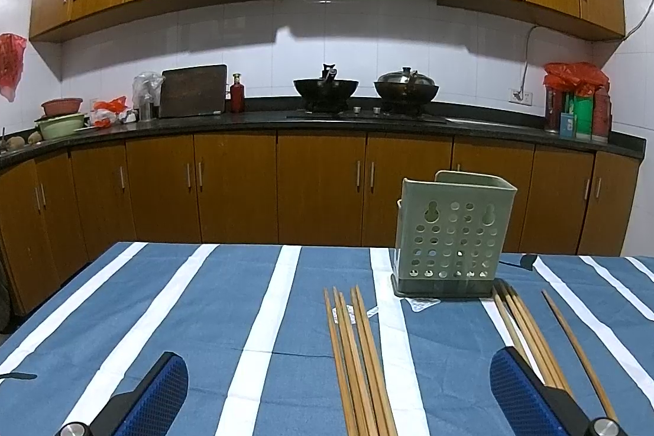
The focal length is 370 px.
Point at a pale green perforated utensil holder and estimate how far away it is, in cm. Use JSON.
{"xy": [450, 242], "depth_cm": 42.1}
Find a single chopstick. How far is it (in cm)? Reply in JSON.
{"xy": [580, 353], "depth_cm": 32.6}
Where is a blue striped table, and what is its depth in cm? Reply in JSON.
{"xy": [103, 348], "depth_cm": 31.0}
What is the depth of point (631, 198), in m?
1.591
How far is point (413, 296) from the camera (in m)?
0.448
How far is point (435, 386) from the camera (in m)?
0.301
